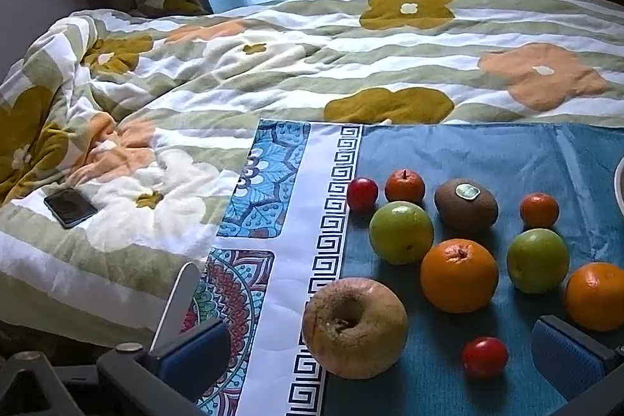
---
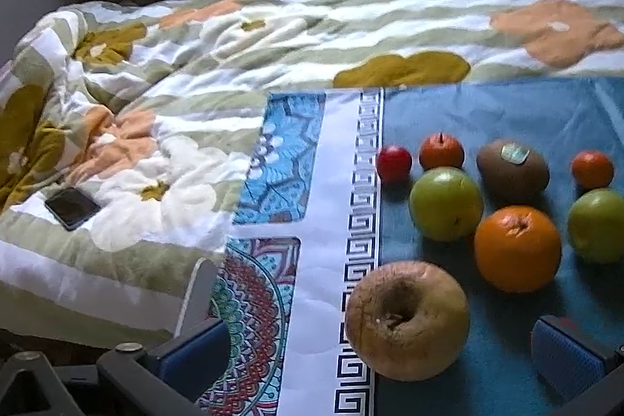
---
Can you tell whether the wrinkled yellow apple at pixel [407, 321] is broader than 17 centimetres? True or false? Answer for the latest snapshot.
False.
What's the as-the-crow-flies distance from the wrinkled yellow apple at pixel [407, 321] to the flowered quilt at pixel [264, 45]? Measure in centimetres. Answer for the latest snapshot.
92.6
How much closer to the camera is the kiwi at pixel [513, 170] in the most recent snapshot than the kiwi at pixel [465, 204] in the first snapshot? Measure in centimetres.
5.6
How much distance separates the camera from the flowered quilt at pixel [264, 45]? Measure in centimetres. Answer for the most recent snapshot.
101.5
